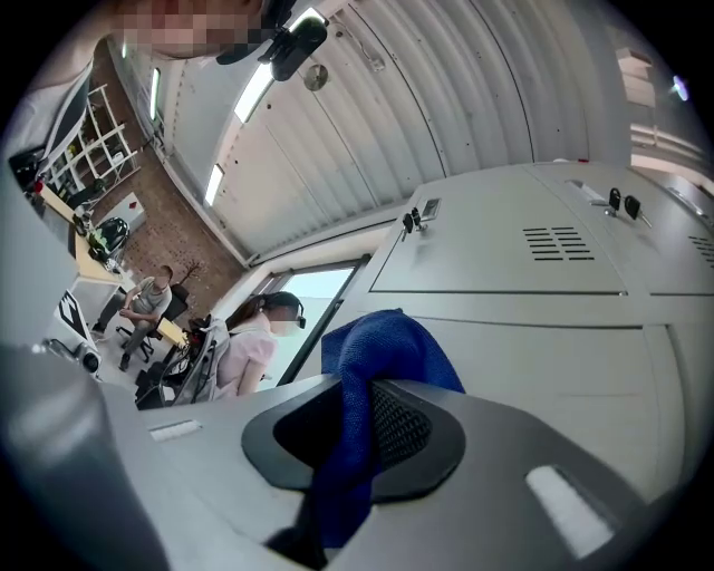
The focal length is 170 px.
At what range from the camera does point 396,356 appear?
9.7cm

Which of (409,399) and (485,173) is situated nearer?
(409,399)

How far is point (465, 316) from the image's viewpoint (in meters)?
0.12

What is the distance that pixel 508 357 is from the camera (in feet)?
0.27

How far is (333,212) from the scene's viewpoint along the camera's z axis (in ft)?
6.43

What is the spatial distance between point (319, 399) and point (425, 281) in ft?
0.48

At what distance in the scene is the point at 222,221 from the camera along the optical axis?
316.0cm

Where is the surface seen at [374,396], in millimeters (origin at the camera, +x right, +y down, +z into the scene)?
(10, 65, 90)

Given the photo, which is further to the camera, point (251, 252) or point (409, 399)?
point (251, 252)

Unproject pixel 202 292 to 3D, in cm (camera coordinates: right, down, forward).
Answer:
(-368.5, 13.4, 318.3)

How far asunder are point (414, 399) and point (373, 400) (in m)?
0.03

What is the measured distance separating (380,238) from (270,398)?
1.61m

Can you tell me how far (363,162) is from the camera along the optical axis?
4.479 ft

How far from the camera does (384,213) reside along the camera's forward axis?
148.0 centimetres

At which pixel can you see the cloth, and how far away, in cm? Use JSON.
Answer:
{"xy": [385, 347], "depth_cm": 9.8}

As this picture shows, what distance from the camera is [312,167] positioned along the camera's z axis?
5.256 ft

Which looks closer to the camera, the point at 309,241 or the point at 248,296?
the point at 309,241

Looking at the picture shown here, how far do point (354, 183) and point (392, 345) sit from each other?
6.006 feet
